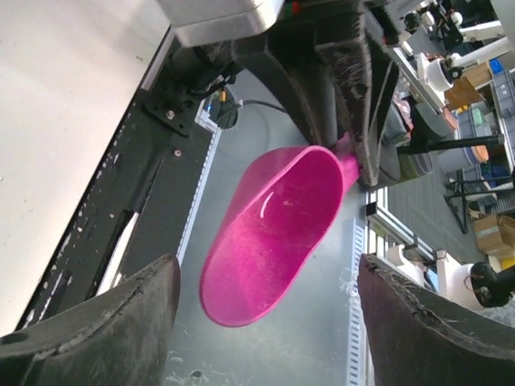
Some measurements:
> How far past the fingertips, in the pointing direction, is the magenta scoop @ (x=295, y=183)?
66 mm
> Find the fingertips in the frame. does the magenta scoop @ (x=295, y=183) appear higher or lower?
higher
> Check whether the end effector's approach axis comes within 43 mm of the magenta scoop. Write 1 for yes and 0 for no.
1
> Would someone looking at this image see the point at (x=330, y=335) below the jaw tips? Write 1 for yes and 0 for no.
1
